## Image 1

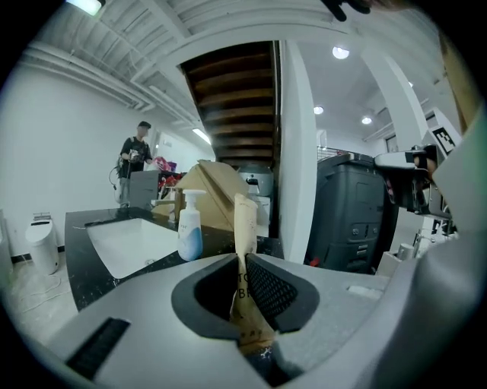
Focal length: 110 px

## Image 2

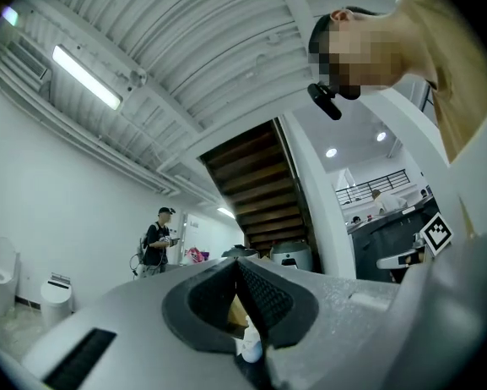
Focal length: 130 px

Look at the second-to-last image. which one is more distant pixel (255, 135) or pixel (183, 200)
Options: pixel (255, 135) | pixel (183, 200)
pixel (255, 135)
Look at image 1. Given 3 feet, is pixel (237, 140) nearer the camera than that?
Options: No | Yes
No
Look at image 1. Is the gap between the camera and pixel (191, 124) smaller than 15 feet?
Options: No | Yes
Yes
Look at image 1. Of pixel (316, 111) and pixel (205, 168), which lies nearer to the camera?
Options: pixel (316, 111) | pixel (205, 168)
pixel (205, 168)
